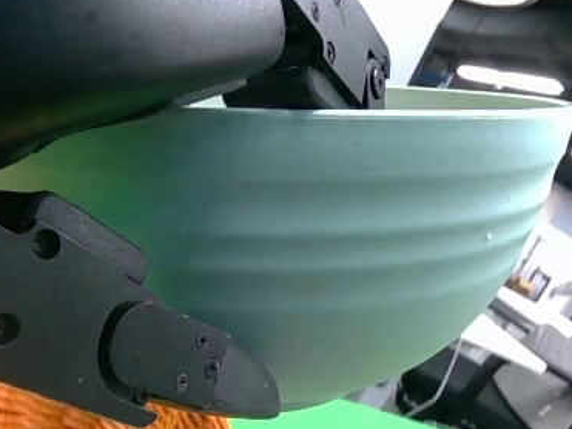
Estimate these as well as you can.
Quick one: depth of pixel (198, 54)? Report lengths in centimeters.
9.7 cm, roughly.
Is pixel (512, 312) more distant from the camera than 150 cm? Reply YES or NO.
YES
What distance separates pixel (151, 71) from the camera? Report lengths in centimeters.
9.1 cm.
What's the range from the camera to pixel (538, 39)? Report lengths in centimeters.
Around 504.7 cm.
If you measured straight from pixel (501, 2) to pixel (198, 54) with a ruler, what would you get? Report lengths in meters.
Roughly 5.645 m.
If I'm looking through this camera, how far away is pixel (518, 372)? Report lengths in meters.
It's 1.692 m away.
